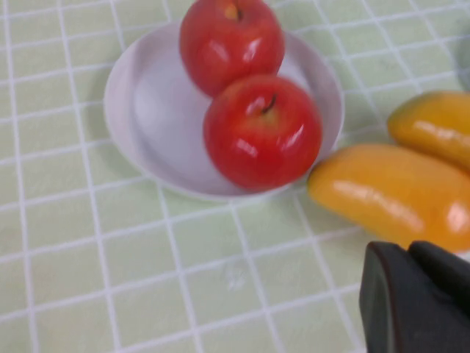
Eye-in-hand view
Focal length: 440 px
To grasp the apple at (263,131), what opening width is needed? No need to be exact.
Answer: 3 inches.
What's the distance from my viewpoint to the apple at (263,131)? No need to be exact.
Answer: 11 inches.
